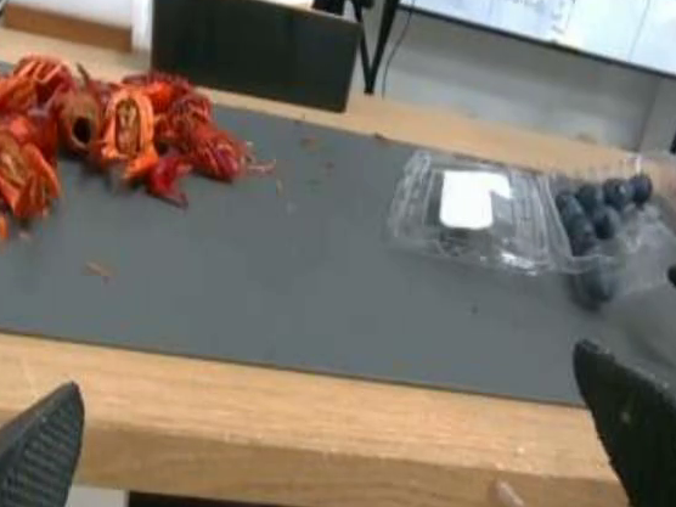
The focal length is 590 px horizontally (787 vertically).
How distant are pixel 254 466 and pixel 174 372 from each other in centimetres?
4.4

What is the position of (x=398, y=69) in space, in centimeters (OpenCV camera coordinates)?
(28.7, -67.2, 304.9)

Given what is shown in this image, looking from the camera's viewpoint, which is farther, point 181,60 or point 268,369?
point 181,60

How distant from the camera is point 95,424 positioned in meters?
0.19

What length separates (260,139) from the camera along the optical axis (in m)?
0.53

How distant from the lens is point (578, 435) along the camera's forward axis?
26.3 cm

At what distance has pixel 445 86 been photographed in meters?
3.14

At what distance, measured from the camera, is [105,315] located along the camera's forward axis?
9.64 inches

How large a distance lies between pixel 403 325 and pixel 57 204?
0.19 metres

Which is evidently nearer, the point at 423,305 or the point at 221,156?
the point at 423,305

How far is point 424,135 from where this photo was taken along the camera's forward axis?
706mm

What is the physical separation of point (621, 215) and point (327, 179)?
214 mm

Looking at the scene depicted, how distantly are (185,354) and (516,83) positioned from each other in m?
3.21

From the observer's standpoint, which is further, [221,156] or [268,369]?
[221,156]

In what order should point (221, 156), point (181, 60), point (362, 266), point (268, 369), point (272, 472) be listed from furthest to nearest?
point (181, 60) → point (221, 156) → point (362, 266) → point (268, 369) → point (272, 472)

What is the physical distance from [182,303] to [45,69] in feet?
0.87

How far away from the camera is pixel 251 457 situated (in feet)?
0.68

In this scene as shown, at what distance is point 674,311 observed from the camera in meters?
0.42

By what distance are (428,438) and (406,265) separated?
0.14 m

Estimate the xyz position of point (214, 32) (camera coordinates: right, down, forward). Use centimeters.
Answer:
(-13.4, -17.8, 64.6)

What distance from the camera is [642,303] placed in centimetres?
41.4

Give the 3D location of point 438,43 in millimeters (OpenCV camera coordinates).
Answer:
(480, -765, 3056)

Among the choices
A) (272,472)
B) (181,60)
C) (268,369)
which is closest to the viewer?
(272,472)
